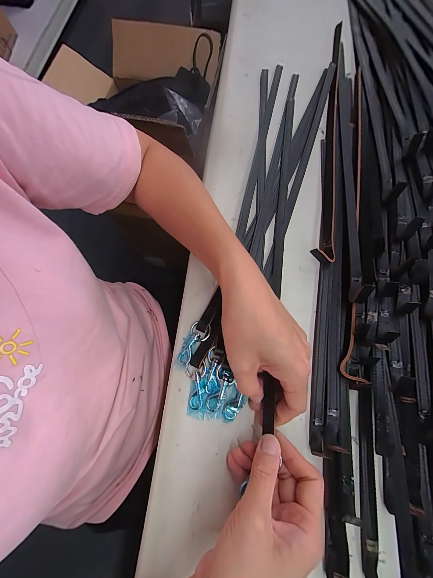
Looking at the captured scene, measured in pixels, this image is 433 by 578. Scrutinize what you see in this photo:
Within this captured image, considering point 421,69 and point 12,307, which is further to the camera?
point 421,69

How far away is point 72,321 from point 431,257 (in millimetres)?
395

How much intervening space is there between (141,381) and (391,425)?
27.9 centimetres

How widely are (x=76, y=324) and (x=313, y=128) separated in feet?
1.344

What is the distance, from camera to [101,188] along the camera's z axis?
0.797ft

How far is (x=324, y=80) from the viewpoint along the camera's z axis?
1.259 feet

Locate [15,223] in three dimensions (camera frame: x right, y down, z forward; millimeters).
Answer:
(-158, -51, 186)

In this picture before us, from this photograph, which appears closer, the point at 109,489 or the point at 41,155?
the point at 41,155

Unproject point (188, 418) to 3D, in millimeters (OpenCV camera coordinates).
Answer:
(-29, 132, 243)

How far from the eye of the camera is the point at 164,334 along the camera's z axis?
40.9 centimetres

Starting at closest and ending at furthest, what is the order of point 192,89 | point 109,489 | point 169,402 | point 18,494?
point 18,494
point 169,402
point 109,489
point 192,89

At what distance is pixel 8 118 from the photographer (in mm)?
171

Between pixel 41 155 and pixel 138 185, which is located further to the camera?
pixel 138 185

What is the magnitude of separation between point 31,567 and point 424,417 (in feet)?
1.577

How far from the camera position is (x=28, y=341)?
0.189 metres

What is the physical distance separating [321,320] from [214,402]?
14.7cm

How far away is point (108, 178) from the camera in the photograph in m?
0.239

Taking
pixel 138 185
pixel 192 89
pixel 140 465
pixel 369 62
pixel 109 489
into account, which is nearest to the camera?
pixel 138 185

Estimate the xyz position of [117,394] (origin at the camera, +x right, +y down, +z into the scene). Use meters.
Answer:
(-0.117, 0.125, 0.280)

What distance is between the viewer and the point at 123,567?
314 mm

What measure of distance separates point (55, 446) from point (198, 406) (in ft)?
0.415

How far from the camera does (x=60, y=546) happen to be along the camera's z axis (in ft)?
1.033

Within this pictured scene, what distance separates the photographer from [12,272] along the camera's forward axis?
17.5cm
